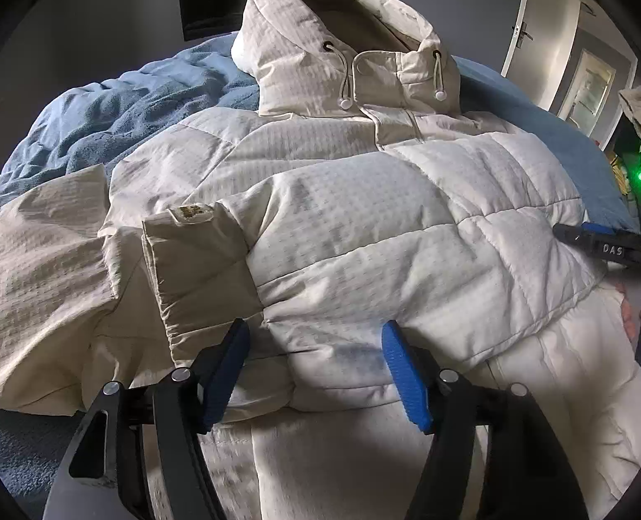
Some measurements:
Which one is closer to the lens, the surface at (166, 80) or the little round white bead at (344, 102), in this image?
A) the surface at (166, 80)
B) the little round white bead at (344, 102)
B

Which one is closer to the lens, the surface at (456, 340) or the surface at (217, 411), in this image?
A) the surface at (456, 340)
B) the surface at (217, 411)
B

Which one is closer to the lens, the surface at (284, 460) or the surface at (335, 134), in this image?
A) the surface at (335, 134)
B) the surface at (284, 460)
B

does the surface at (240, 340) exceed 5.8 centimeters in distance from the camera
A) No
B) Yes
B

Let me know whether the surface at (177, 313) is farther from the camera than 7 centimeters.
A) Yes
B) No
A

How long would a straight line from the surface at (284, 460) to the surface at (166, 80) be?
A) 104 centimeters
B) 51 centimeters
B

Distance from the surface at (335, 134) to the little round white bead at (344, 102)?
A) 3 centimeters
B) 5 centimeters
C) 10 centimeters
B

